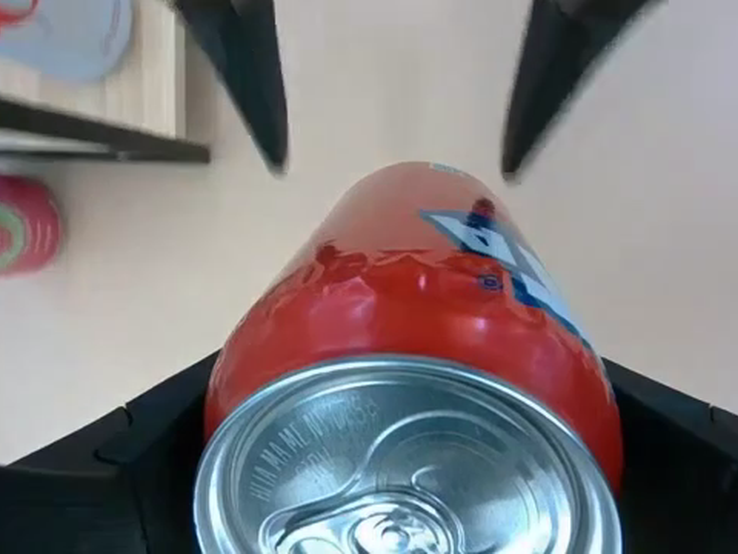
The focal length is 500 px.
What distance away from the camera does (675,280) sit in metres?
0.303

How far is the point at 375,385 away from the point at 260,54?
11.0cm

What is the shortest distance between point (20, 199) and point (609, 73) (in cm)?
35.8

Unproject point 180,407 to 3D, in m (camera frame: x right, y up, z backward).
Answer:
(-0.029, -0.020, -0.075)

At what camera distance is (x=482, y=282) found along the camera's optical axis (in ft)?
0.230

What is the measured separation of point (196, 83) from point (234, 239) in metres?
0.100

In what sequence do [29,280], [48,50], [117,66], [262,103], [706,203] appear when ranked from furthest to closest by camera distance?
[29,280]
[706,203]
[117,66]
[48,50]
[262,103]

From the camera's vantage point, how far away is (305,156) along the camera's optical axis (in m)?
0.310

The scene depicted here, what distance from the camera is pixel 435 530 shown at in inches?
2.67

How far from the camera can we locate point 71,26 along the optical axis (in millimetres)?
220

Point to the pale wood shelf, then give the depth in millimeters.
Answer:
[88,91], 268 millimeters

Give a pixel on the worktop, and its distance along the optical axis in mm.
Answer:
(718, 231), 297 mm

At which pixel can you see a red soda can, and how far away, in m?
(414,370), 0.062 m

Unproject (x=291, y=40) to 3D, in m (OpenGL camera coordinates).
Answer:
(-0.047, 0.143, -0.301)

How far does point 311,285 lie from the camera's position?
0.073 m

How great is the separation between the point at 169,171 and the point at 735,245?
34.8cm

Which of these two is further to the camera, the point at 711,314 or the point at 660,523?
the point at 711,314

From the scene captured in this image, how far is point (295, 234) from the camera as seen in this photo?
316mm

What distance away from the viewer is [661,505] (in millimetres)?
73

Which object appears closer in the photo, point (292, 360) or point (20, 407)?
point (292, 360)
